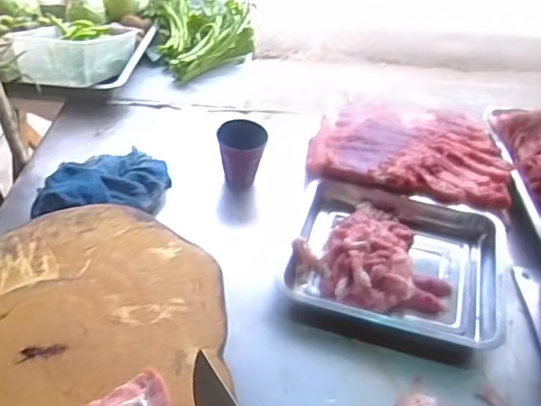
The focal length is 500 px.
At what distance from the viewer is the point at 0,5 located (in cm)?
113.7

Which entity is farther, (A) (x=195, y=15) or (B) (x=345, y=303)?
(A) (x=195, y=15)

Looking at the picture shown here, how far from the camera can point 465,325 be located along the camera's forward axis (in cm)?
67.3

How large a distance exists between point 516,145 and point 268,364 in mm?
631

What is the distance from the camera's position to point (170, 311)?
548 millimetres

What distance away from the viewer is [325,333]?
638 mm

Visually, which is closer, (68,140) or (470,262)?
(470,262)

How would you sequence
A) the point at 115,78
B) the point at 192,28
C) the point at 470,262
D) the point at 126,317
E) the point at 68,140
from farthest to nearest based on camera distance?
the point at 192,28
the point at 115,78
the point at 68,140
the point at 470,262
the point at 126,317

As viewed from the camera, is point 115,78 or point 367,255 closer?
point 367,255

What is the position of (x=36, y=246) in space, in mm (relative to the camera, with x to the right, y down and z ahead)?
(-280, 54, 601)

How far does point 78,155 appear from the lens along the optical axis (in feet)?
2.86

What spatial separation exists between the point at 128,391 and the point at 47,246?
8.98 inches

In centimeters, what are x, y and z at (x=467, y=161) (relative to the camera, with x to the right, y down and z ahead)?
(33.5, -6.9, 84.5)

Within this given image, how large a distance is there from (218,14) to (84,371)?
90.6 centimetres

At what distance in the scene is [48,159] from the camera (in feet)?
2.83

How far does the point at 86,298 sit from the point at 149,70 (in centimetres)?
69.2

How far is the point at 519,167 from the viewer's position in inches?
35.24

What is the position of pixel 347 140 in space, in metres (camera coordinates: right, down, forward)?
(0.134, -0.106, 0.866)

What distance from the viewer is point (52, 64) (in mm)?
920

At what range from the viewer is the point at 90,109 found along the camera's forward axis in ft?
3.25

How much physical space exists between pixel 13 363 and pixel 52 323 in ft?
0.17

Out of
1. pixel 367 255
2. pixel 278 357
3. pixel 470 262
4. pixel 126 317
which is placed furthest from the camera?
pixel 470 262

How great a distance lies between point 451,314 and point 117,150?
61.4 centimetres
